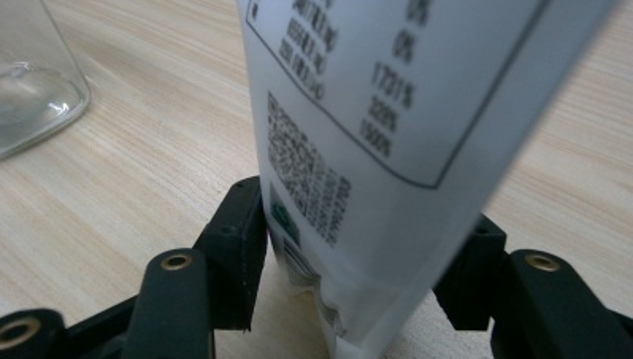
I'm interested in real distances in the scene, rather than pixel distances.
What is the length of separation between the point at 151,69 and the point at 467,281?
0.194 meters

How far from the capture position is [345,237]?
0.187ft

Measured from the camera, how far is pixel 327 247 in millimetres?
62

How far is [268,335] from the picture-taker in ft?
0.357

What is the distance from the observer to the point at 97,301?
112mm

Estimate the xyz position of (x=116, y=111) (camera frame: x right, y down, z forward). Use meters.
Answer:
(-0.100, -0.034, 0.170)

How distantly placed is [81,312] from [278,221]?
0.272ft

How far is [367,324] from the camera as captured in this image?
0.068 meters

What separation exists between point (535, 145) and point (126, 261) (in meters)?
0.190

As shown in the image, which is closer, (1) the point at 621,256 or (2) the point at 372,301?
(2) the point at 372,301

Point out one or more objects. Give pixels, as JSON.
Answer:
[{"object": "pouch", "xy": [386, 92]}]

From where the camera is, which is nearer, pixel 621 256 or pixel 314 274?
pixel 314 274

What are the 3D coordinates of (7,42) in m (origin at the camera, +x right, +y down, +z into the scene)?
(-0.180, -0.080, 0.196)

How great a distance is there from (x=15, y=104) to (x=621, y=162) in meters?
0.297

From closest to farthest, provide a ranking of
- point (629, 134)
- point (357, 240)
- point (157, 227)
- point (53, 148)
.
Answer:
point (357, 240), point (157, 227), point (53, 148), point (629, 134)

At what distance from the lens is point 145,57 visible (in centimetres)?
20.1

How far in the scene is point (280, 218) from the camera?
0.241ft

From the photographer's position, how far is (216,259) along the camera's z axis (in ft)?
0.234
